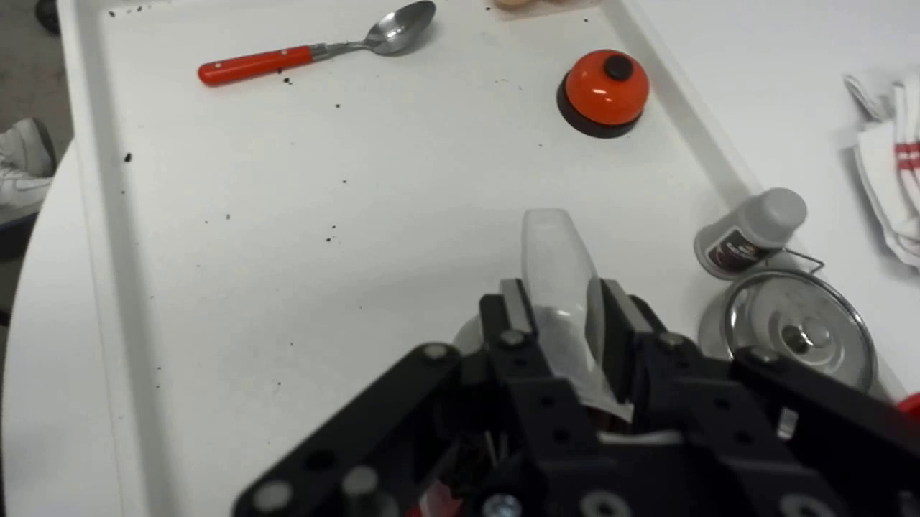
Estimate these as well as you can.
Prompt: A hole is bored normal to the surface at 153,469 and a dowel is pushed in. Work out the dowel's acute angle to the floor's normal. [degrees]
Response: about 49°

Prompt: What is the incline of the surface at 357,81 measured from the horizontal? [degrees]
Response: about 1°

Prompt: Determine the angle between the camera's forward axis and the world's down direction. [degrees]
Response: about 24°

